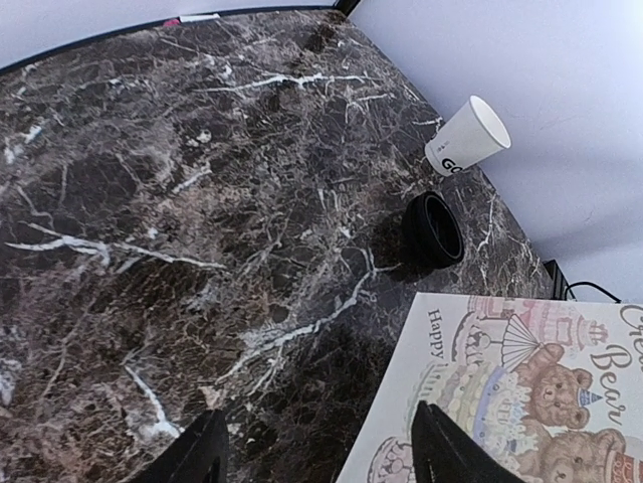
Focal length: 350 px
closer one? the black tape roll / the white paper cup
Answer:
The black tape roll
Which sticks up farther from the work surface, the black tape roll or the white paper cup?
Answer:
The white paper cup
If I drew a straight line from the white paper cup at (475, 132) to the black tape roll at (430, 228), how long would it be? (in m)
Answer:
About 0.172 m
